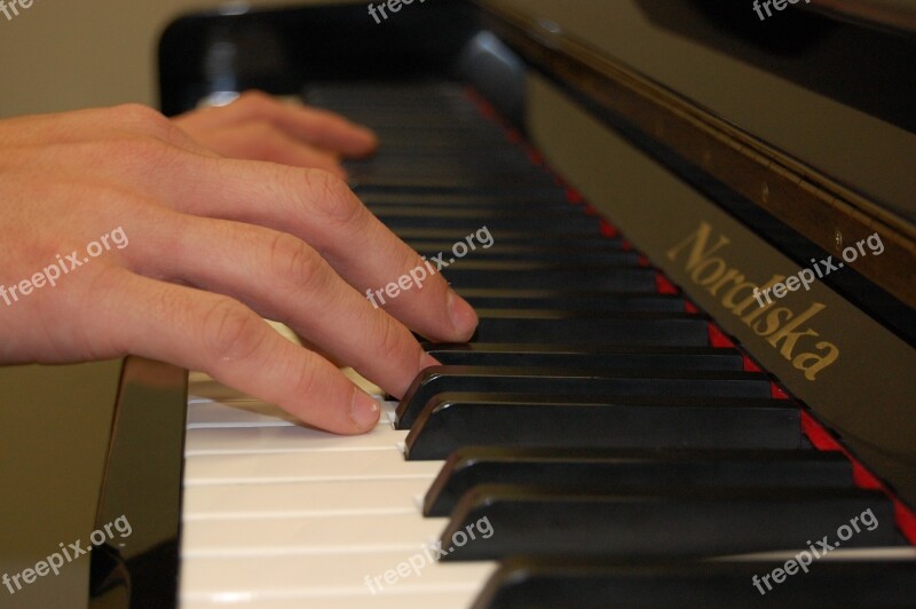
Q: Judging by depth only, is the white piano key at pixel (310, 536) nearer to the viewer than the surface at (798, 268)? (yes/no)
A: Yes.
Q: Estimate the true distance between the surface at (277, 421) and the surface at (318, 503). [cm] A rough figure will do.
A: Approx. 5 centimetres.
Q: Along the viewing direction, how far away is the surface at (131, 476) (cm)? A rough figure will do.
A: Approx. 34 centimetres.
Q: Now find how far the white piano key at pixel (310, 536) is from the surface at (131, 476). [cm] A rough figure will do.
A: Approx. 5 centimetres.
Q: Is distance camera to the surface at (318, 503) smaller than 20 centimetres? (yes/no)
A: No.
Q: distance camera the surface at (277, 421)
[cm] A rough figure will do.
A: Approx. 37 centimetres.
